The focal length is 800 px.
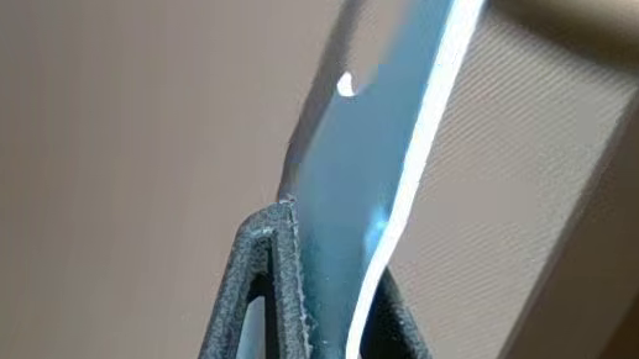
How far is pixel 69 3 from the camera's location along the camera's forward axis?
44.2 cm

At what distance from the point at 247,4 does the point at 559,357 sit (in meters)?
0.176

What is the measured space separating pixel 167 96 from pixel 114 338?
18.0 centimetres

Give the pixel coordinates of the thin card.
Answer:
(380, 185)

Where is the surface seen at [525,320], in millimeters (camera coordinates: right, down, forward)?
(46, 32, 183)

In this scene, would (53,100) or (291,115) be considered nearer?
(291,115)

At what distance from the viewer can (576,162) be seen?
190 millimetres

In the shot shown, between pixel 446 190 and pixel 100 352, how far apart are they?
34.0 centimetres

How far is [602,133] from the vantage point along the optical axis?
0.184 m

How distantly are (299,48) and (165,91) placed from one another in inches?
4.23

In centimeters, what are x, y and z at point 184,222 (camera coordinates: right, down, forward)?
(-6.3, 2.0, 36.6)

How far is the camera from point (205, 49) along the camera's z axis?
12.77 inches

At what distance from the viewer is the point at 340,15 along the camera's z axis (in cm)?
25.3

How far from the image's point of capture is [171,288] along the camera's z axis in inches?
15.29

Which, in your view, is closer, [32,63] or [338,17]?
[338,17]

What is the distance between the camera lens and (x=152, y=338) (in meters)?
0.420

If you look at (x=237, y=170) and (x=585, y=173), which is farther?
(x=237, y=170)

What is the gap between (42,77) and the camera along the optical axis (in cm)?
50.1
